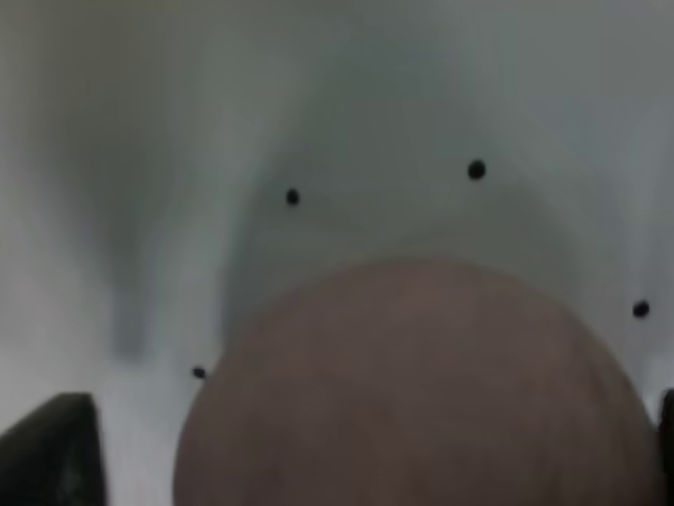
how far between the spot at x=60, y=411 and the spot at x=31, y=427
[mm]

7 millimetres

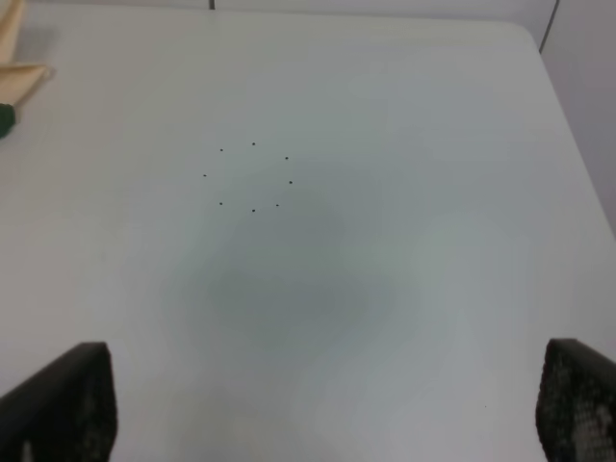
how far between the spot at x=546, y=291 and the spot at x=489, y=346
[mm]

68 millimetres

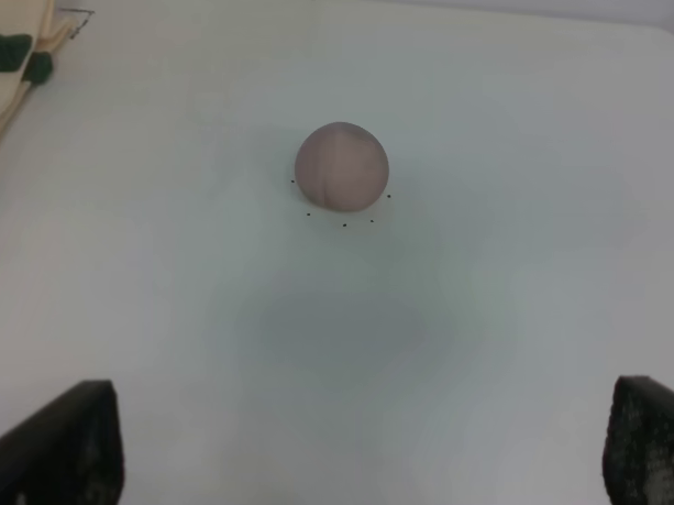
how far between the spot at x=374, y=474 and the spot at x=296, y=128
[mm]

287 millimetres

